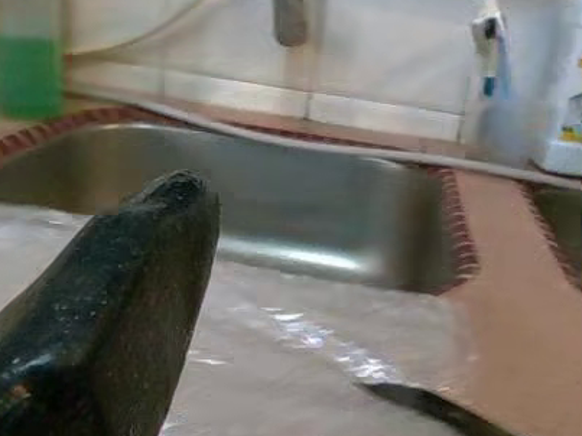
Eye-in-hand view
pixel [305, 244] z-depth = 684 mm
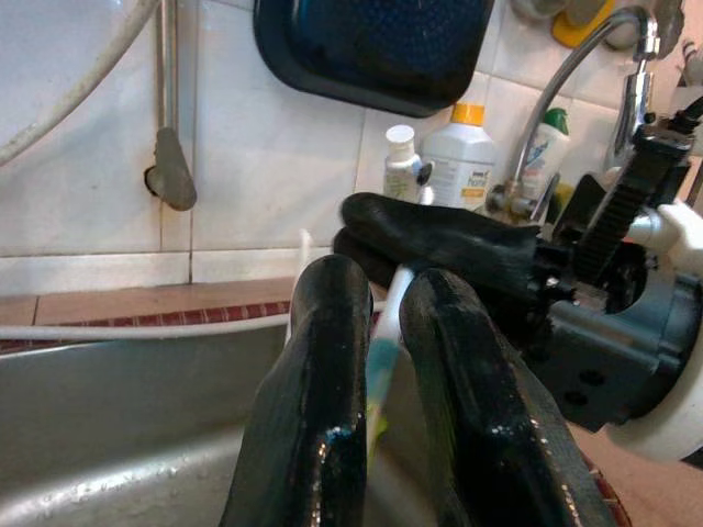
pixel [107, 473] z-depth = 384 mm
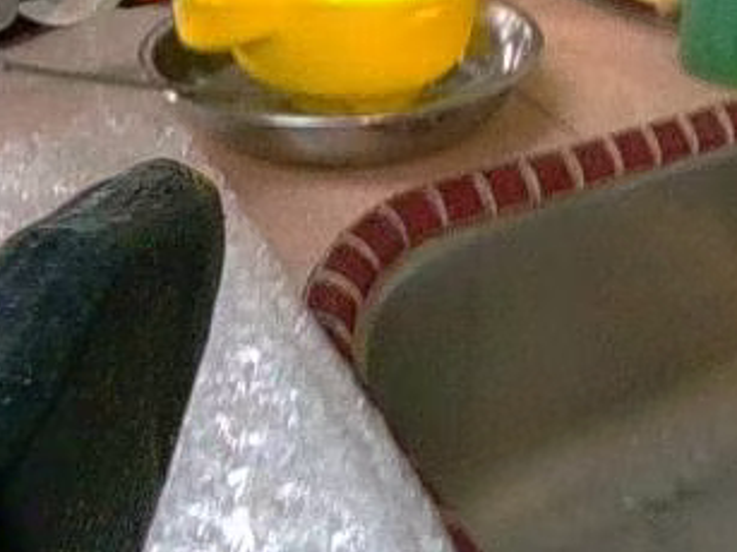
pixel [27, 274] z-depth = 74 mm
